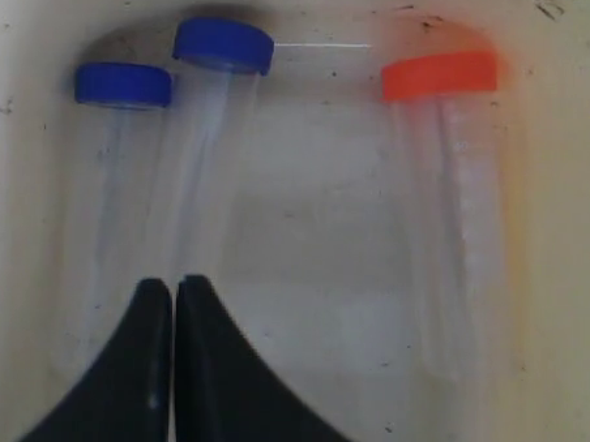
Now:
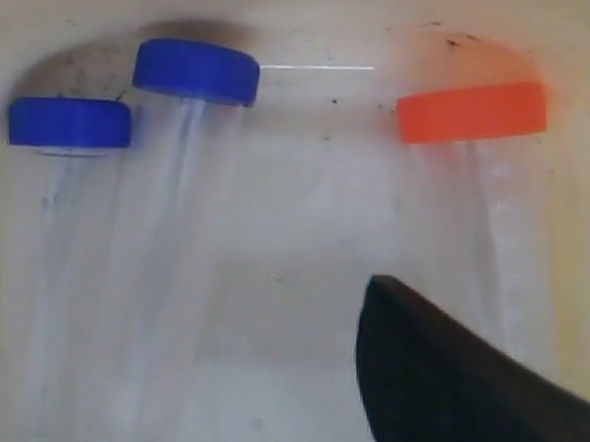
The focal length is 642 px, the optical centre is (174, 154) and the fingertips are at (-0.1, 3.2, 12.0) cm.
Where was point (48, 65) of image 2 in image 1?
[107, 41]
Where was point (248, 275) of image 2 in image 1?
[263, 212]
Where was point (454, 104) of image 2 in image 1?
[423, 68]
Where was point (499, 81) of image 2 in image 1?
[459, 50]
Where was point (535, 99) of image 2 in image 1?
[488, 64]
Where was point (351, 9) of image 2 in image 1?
out of view
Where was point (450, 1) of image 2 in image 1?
out of view
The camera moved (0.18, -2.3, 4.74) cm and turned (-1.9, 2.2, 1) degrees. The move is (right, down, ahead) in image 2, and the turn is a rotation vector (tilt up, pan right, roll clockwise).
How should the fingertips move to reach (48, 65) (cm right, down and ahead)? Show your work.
Match in image 1: (107, 41)
Lens distortion: small
Without the rotation = (107, 41) rotated by (1.9, -2.2, -1) degrees = (79, 20)
Disparity in y = 20 - 65 = -45 px
Pixels from centre = 20 - 154 = -134 px
Depth = (focal length * move down - pixels from centre * move ahead) / disparity = (642 * (-2.3) - (-134) * 4.74) / (-45) = (-1476.6 - (-635.16)) / (-45) = -841.44 / (-45) = 18.7 cm
Right of the camera = (x - centre x) * depth / focal length = (48 - 174) * 18.7 / 642 = -3.7 cm
Down from the camera = (y - centre y) * depth / focal length = (65 - 154) * 18.7 / 642 = -2.6 cm
From the fingertips = (right, down, depth) - fingertips = (-3.7, -2.6, 18.7) - (-0.1, 3.2, 12.0) = (-3.6, -5.8, 6.7) cm
Between the fingers? no
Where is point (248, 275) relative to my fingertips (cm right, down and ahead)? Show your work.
Match in image 1: (263, 212)
Lens distortion: small
Without the rotation = (263, 212) rotated by (1.9, -2.2, -1) degrees = (239, 189)
Disparity in y = 189 - 275 = -86 px
Pixels from centre = 189 - 154 = 35 px
Depth = (focal length * move down - pixels from centre * move ahead) / disparity = (642 * (-2.3) - 35 * 4.74) / (-86) = (-1476.6 - 165.9) / (-86) = -1642.5 / (-86) = 19.1 cm
Right of the camera = (x - centre x) * depth / focal length = (248 - 174) * 19.1 / 642 = 2.2 cm
Down from the camera = (y - centre y) * depth / focal length = (275 - 154) * 19.1 / 642 = 3.6 cm
From the fingertips = (right, down, depth) - fingertips = (2.2, 3.6, 19.1) - (-0.1, 3.2, 12.0) = (2.3, 0.4, 7.1) cm
Between the fingers? no
